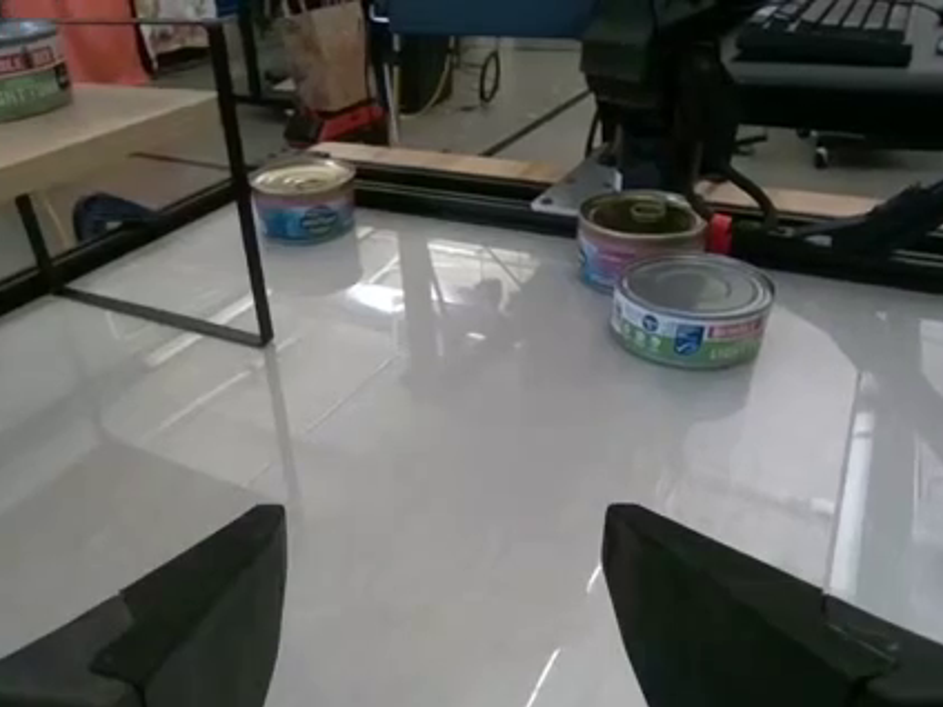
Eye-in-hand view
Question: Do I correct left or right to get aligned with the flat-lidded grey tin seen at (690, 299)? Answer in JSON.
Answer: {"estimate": "right"}

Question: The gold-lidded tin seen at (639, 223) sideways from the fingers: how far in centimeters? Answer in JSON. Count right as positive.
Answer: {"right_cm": 16.0}

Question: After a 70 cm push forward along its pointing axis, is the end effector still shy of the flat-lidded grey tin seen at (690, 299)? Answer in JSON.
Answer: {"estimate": false}

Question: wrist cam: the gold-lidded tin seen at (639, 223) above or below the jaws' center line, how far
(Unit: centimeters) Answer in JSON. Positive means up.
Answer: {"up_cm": 0.8}

